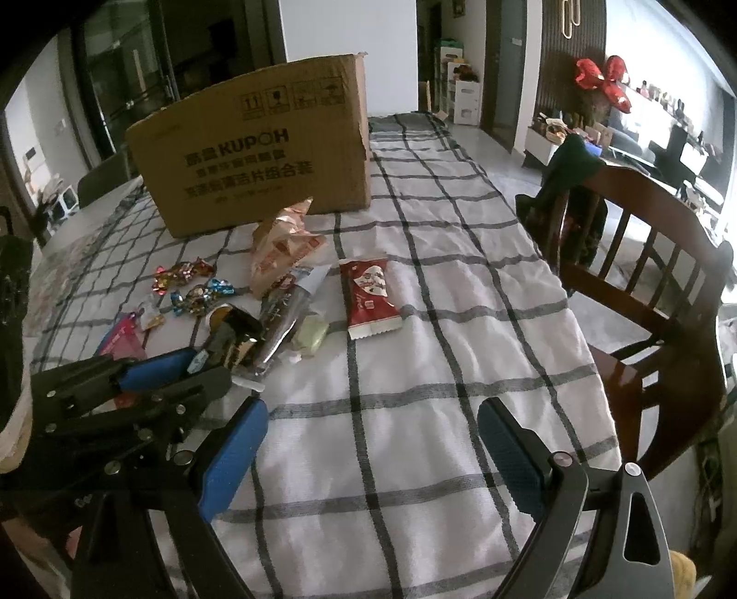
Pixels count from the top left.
Need depth of the checked tablecloth at <414, 414> from the camera. Tell me briefly.
Answer:
The depth of the checked tablecloth at <414, 414> is 144 millimetres.
what's the real distance the red packet at <371, 297> to the checked tablecloth at <414, 414>
Use a full sentence.
Answer:
The Euclidean distance from the red packet at <371, 297> to the checked tablecloth at <414, 414> measures 74 millimetres.
If you stretched a string from point <300, 161> straight to the cardboard box at <258, 152>, how long would it be? Use a full sentence.
Answer:
From point <300, 161> to the cardboard box at <258, 152> it is 38 millimetres.
Quick one: depth of the red packet at <371, 297>? Tell me briefly.
Answer:
The red packet at <371, 297> sits 173 millimetres from the camera.
The cardboard box at <258, 152> — depth? Use a full sentence.
Answer:
The cardboard box at <258, 152> appears at a camera distance of 199 millimetres.
Find which of point <534, 302> and point <300, 161> lies farther from the camera. Use a full sentence.
Answer:
Out of point <534, 302> and point <300, 161>, the one further from the camera is point <300, 161>.
Distance of point <360, 166> from the lens? Tell me briefly.
Answer:
In camera coordinates, point <360, 166> has a depth of 219 millimetres.
